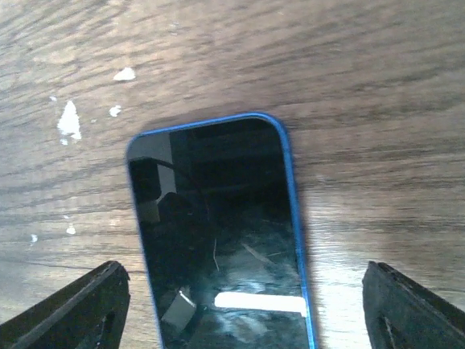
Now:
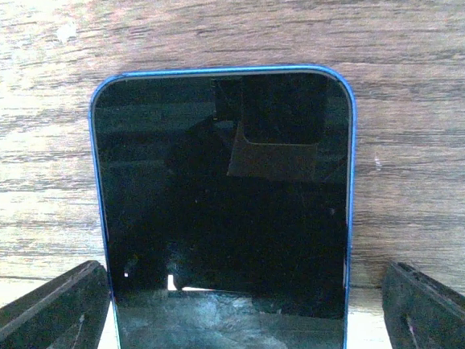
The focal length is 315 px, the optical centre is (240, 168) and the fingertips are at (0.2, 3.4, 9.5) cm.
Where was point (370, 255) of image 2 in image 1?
[329, 255]
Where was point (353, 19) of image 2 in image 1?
[282, 74]
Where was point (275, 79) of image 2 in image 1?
[229, 125]
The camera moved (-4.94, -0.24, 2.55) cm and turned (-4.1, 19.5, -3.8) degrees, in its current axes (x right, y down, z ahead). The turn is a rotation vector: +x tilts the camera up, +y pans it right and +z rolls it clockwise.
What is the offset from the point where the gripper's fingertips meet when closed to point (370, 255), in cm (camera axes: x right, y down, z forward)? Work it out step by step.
Same point in image 1: (329, 255)
Lens distortion: small
With the camera's turn undone = (329, 255) rotated by (4.1, -19.5, 3.8) degrees = (214, 231)
Shift in x = 214 − 370 = -156 px
Pixels from centre = 214 − 240 = -26 px
Depth = (focal length × move right − pixels from centre × move ahead) ÷ shift = (315 × (-4.94) − (-26) × 2.55) ÷ (-156) = (-1556.1 − (-66.3)) ÷ (-156) = -1489.8 ÷ (-156) = 9.5 cm
Right of the camera = (x − centre x) × depth ÷ focal length = (370 − 240) × 9.5 ÷ 315 = 3.9 cm
Down from the camera = (y − centre y) × depth ÷ focal length = (255 − 168) × 9.5 ÷ 315 = 2.6 cm
From the fingertips = (right, down, depth) − fingertips = (3.9, 2.6, 9.5) − (0.2, 3.4, 9.5) = (3.7, -0.8, 0.0) cm
Between the fingers? maybe
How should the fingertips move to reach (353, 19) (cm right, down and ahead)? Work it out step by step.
Same point in image 1: (282, 74)
Lens distortion: small
With the camera's turn undone = (282, 74) rotated by (4.1, -19.5, 3.8) degrees = (181, 47)
Shift in x = 181 − 353 = -172 px
Pixels from centre = 181 − 240 = -59 px
Depth = (focal length × move right − pixels from centre × move ahead) ÷ shift = (315 × (-4.94) − (-59) × 2.55) ÷ (-172) = (-1556.1 − (-150.45)) ÷ (-172) = -1405.65 ÷ (-172) = 8.2 cm
Right of the camera = (x − centre x) × depth ÷ focal length = (353 − 240) × 8.2 ÷ 315 = 2.9 cm
Down from the camera = (y − centre y) × depth ÷ focal length = (19 − 168) × 8.2 ÷ 315 = -3.9 cm
From the fingertips = (right, down, depth) − fingertips = (2.9, -3.9, 8.2) − (0.2, 3.4, 9.5) = (2.7, -7.3, -1.3) cm
Between the fingers? no
